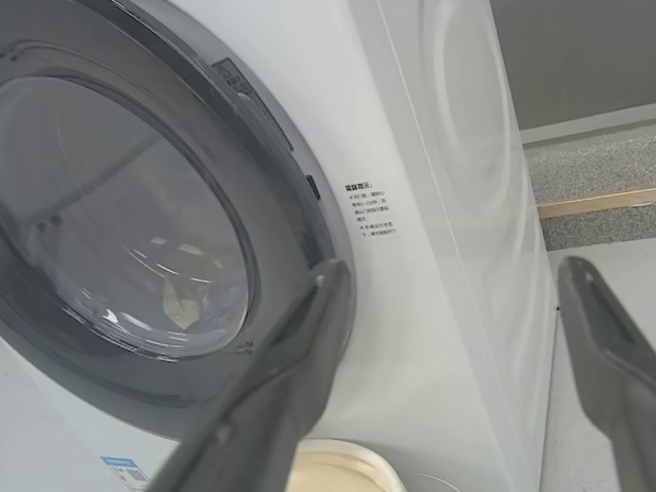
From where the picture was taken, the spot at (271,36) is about 376 mm away.
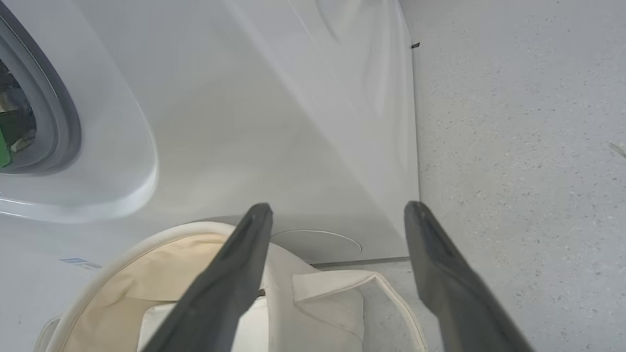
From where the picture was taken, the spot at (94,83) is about 235 mm away.
